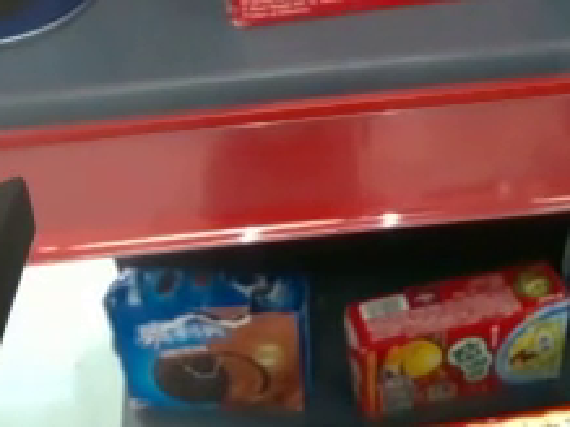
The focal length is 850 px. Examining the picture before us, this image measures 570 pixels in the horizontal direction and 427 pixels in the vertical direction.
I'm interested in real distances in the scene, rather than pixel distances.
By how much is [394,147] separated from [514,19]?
53mm

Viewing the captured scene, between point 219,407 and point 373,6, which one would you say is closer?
point 373,6

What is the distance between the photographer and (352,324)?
22.94 inches

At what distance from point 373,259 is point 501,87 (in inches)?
16.43

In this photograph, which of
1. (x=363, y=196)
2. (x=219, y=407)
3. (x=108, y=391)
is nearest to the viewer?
(x=363, y=196)

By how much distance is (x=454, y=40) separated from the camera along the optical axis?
0.824 ft

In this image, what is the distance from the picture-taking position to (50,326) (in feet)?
4.718

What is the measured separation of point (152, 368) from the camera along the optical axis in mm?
618

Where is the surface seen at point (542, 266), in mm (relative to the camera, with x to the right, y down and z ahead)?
(183, 38, 601)

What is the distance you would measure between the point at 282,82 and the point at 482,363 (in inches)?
16.14

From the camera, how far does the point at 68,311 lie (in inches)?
57.08

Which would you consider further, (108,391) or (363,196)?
(108,391)

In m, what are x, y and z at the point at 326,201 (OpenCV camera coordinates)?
(0.013, -0.003, 0.256)

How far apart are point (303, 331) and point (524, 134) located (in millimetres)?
365

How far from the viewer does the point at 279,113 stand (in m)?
0.244

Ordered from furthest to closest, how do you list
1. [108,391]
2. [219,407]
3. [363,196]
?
[108,391]
[219,407]
[363,196]

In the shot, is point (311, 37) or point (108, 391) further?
point (108, 391)

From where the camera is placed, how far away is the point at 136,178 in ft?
0.827

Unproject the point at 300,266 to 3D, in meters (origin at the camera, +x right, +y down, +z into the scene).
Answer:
(0.012, 0.041, 0.654)

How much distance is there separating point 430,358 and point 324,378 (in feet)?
0.300

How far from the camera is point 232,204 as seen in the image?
25.6 cm

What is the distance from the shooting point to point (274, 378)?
61.5 centimetres

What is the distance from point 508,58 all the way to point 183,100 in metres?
0.094
